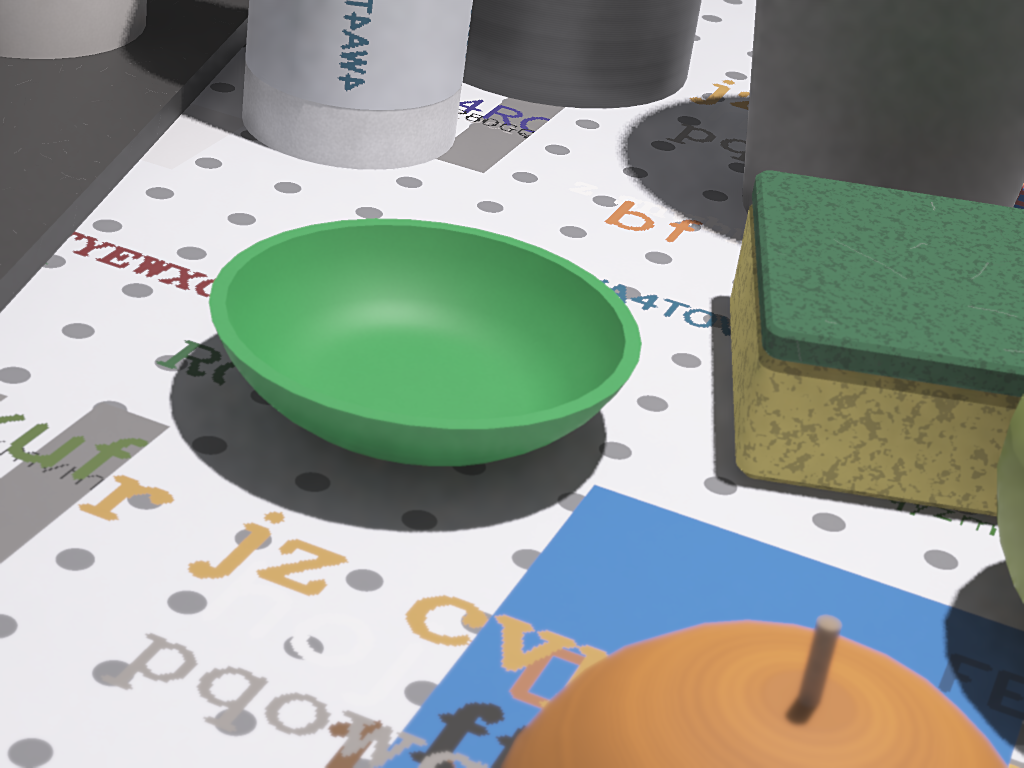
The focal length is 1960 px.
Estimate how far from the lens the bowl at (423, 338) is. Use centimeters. 38.1 cm
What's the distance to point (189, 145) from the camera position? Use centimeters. 45.5 cm
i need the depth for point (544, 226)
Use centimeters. 44.2 cm
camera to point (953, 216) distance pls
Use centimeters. 39.7 cm
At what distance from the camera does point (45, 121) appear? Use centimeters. 43.9 cm
